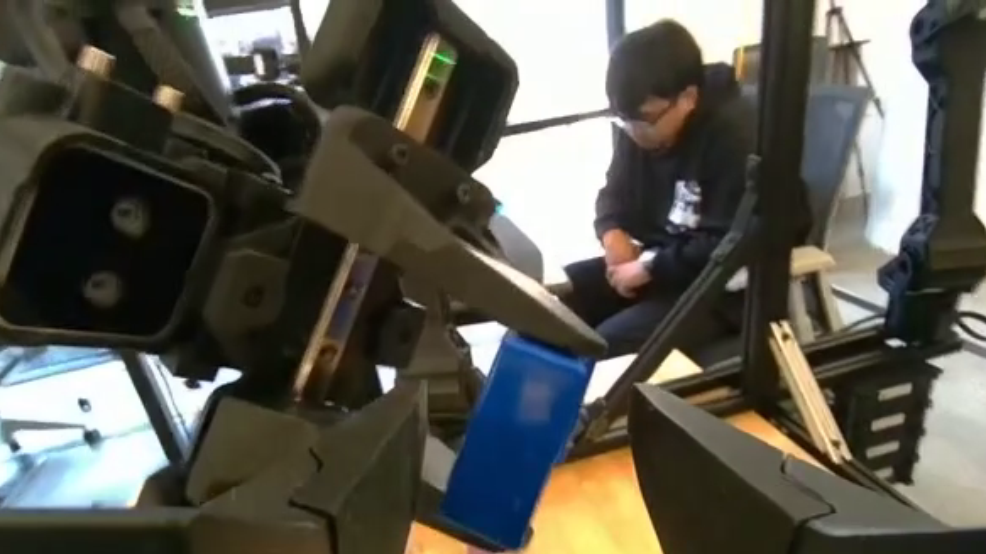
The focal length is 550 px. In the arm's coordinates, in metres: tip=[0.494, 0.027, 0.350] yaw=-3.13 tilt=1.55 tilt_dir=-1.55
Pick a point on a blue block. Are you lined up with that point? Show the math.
Blue block: pixel (513, 441)
Spot straight below the gripper: (525, 405)
Offset right in the picture ≈ -0.003 m
Offset up in the picture ≈ -0.015 m
Picture right, in the arm's axes = (cos(yaw), sin(yaw)) = (cos(-3.13), sin(-3.13)) = (-1.000, -0.012)
Picture up, in the arm's axes = (-sin(yaw), cos(yaw)) = (0.012, -1.000)
Move = offset right * picture right + offset up * picture up = -0.003 * (-1.000, -0.012) + (-0.015) * (0.012, -1.000) = (0.003, 0.015) m
Target = tip + move = (0.494, 0.027) + (0.003, 0.015) = (0.497, 0.042) m
Length of the move = sqrt(0.003^2 + 0.015^2) = 0.015 m
Lined up (within 0.02 m)? 0.015 < 0.02, so yes
